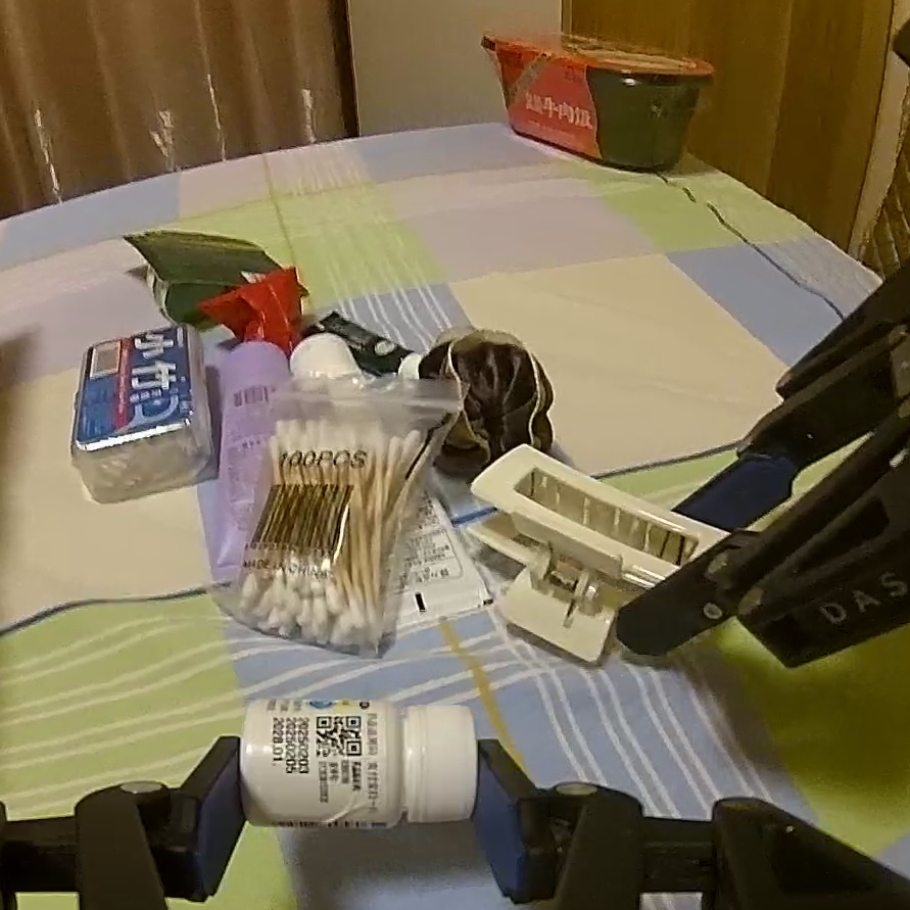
Question: Judging by the image, how wide do you think the white jar at (316, 761) is?
Answer: 25 mm

Question: Identify whichever of the dark green packet and the purple tube lies farther from the camera.
Answer: the dark green packet

Question: I'm curious how long the white jar at (316, 761) is.
Answer: 45 mm

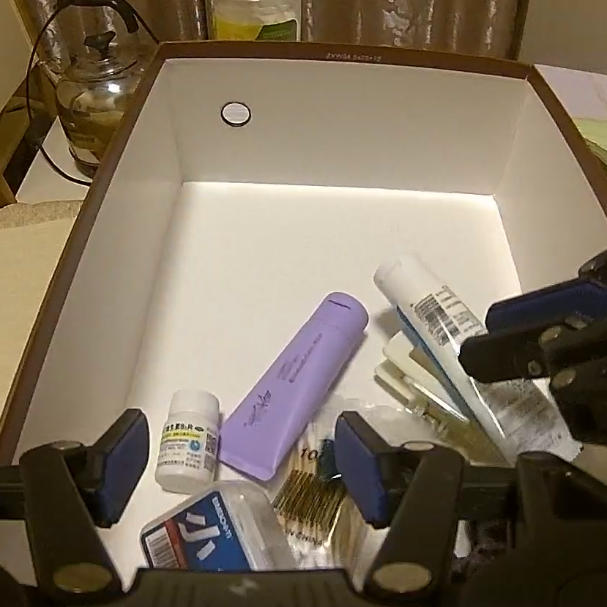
Question: Judging by the image, how wide do you think the purple tube is?
Answer: 32 mm

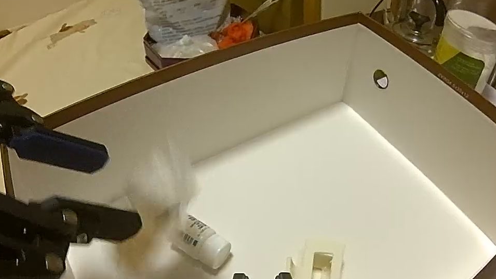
Question: Judging by the image, how wide do you think the small white bottle at (196, 238) is?
Answer: 28 mm

